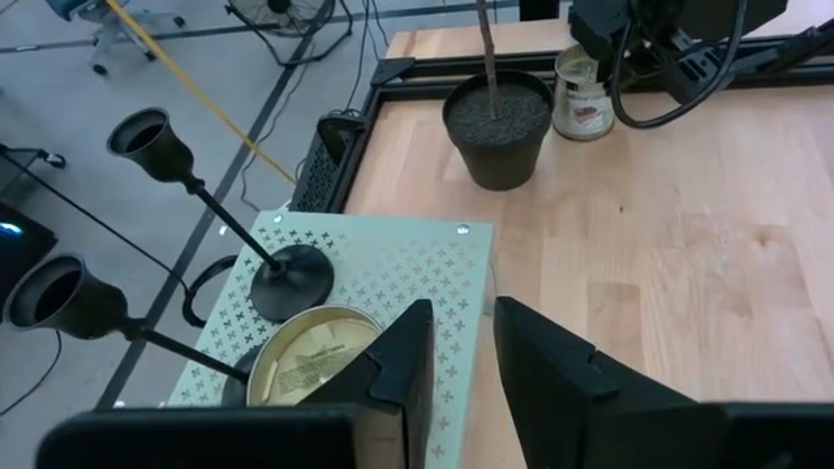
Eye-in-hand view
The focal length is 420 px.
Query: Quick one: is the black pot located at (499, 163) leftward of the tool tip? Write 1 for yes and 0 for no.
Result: 0
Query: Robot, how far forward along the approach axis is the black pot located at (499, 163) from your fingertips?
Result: Moving straight along its axis, the tool tip reaches the level of the black pot located at (499, 163) after 35.9 centimeters.
